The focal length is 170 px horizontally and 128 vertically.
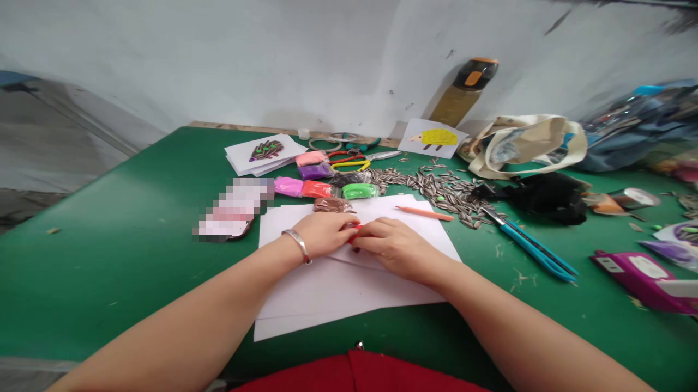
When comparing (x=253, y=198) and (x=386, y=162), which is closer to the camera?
(x=253, y=198)

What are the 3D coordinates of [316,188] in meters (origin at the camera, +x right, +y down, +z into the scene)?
(-0.060, -0.019, 0.326)

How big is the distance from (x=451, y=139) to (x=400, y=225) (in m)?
0.37

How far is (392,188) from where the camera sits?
0.37 meters

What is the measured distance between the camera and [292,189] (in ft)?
1.06

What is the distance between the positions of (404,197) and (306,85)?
414 mm

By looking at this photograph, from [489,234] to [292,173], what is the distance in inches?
16.66

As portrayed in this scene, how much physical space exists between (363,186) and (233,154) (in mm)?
297

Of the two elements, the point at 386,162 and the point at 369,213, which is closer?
the point at 369,213

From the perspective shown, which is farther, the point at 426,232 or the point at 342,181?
the point at 342,181

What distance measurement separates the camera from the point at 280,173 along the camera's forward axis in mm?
379

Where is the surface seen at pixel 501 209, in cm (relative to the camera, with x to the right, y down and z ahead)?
(32.6, 3.8, 35.6)

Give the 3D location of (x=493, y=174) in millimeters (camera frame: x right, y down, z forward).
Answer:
(350, -71, 405)

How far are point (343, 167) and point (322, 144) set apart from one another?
0.14 metres

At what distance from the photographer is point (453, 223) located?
32.3 cm

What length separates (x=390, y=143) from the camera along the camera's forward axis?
1.679 feet

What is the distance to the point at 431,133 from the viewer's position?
0.43 metres

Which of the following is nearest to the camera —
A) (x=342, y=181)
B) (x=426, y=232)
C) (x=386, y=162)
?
(x=426, y=232)

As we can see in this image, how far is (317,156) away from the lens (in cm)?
40.8

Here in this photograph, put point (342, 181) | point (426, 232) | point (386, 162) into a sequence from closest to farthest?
point (426, 232)
point (342, 181)
point (386, 162)

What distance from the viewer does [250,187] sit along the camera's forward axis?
1.044 feet

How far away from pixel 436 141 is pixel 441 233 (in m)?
0.32

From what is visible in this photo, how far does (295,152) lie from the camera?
0.39m
